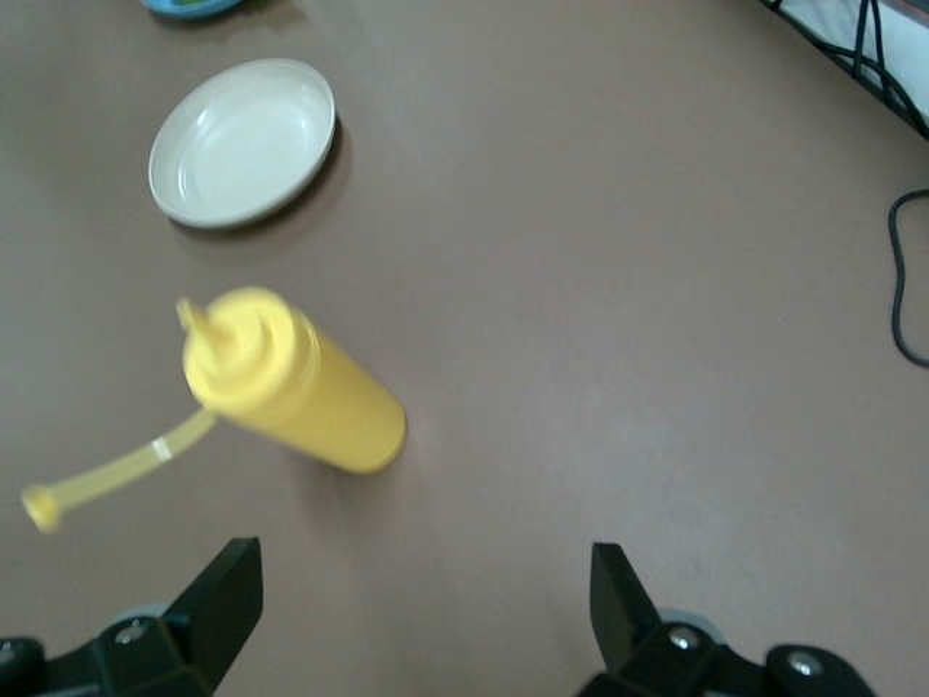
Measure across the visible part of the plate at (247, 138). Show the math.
True size ≈ 19.7 cm
Edge pixels: (152, 190), (332, 99)
Size in the image = sqrt((332 - 152)^2 + (190 - 99)^2) = 202 px
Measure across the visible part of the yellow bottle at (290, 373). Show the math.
True size ≈ 6.1 cm
Edge pixels: (262, 433), (313, 326)
Size in the image = sqrt((313 - 262)^2 + (433 - 326)^2) = 119 px
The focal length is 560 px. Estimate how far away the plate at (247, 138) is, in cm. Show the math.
Distance = focal length * true size / size in the image = 560 * 19.7 / 202 = 54.6 cm
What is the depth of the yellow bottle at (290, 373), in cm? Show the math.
Distance = focal length * true size / size in the image = 560 * 6.1 / 119 = 28.7 cm
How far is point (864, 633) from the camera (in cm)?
30.4
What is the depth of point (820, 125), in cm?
42.6
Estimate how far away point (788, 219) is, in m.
0.404
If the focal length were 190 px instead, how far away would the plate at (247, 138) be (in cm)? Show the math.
Distance = focal length * true size / size in the image = 190 * 19.7 / 202 = 18.5 cm
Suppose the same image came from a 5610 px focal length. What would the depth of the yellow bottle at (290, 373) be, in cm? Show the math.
Distance = focal length * true size / size in the image = 5610 * 6.1 / 119 = 287.6 cm
